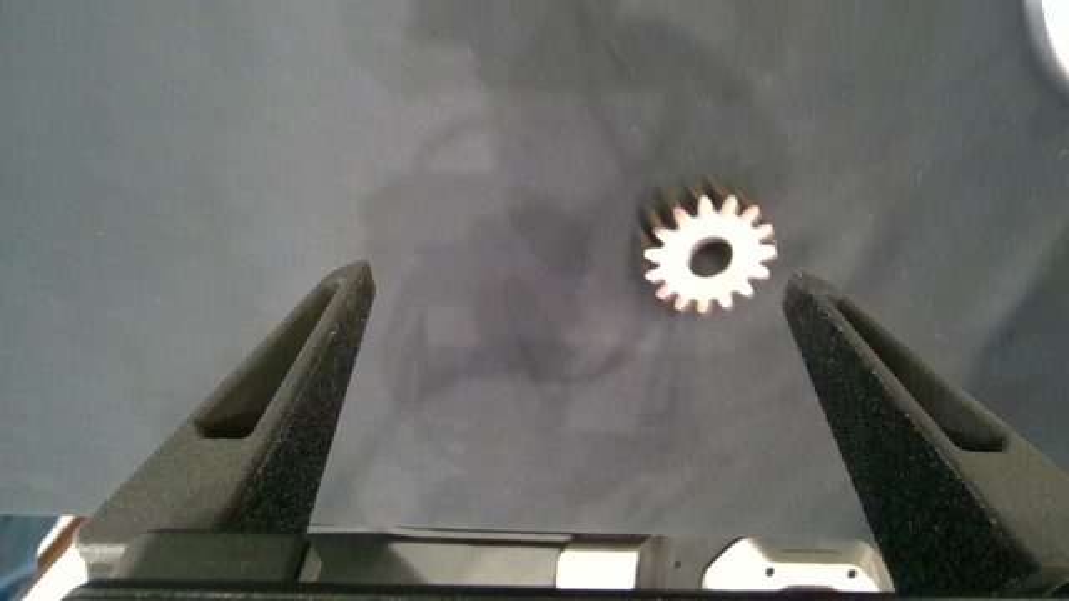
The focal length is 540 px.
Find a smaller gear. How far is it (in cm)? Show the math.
Location: (707, 247)
Opposite edges: (644, 257), (773, 237)
Apparent size = √((773 − 644)² + (257 − 237)²) = 131 px
True size ≈ 4.4 cm
Depth = focal length × true size / apparent size = 540 × 4.4 / 131 = 18.1 cm
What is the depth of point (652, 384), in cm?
23.9
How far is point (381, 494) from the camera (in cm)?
27.4
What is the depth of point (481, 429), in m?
0.251
